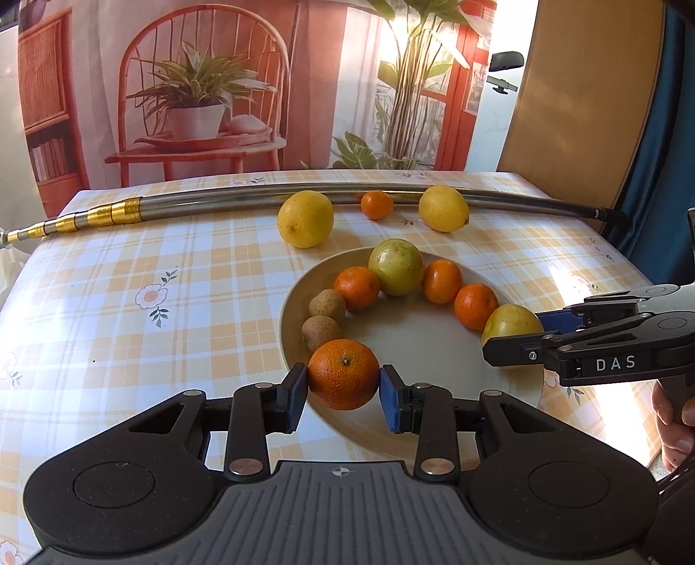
The green-yellow round fruit at 305,216 is roughly 0.054 metres across.
Of the beige plate and the tangerine at 343,367, the one nearer the lens is the tangerine.
